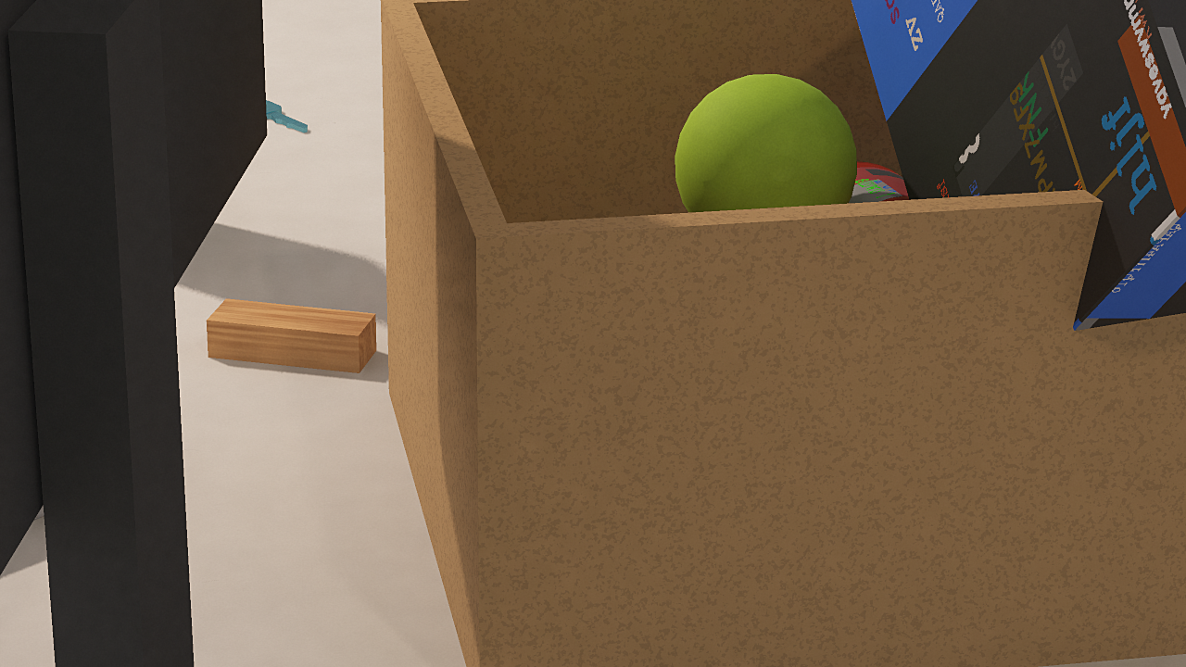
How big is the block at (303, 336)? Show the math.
Actual size ~ 7.1 cm
Edges: (207, 327), (375, 344)
Size in the image = sqrt((375 - 207)**2 + (344 - 327)**2) = 169 px
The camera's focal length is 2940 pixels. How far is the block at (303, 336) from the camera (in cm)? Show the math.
Distance = focal length * actual size / size in the image = 2940 * 7.1 / 169 = 123.5 cm
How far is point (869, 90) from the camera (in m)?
1.183
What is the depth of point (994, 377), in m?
0.961
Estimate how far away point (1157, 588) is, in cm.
100.5
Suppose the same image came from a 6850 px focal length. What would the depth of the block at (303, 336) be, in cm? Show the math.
Distance = focal length * actual size / size in the image = 6850 * 7.1 / 169 = 287.8 cm
